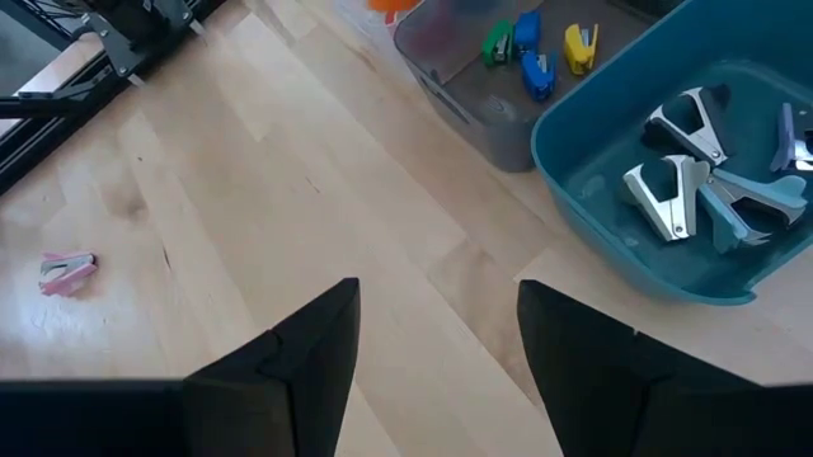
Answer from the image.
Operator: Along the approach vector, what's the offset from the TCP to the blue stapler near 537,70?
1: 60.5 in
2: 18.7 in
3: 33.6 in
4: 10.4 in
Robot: 4
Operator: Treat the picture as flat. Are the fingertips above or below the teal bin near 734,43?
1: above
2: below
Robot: 2
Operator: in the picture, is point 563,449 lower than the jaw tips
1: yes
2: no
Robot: 1
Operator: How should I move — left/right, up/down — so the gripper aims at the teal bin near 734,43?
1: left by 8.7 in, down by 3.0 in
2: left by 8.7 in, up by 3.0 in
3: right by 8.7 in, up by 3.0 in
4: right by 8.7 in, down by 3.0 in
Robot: 3
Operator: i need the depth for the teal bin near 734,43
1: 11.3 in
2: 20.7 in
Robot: 1
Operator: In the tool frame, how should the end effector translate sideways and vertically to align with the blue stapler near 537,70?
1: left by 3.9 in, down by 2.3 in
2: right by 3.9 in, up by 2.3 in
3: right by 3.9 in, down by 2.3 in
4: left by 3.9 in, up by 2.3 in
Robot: 2
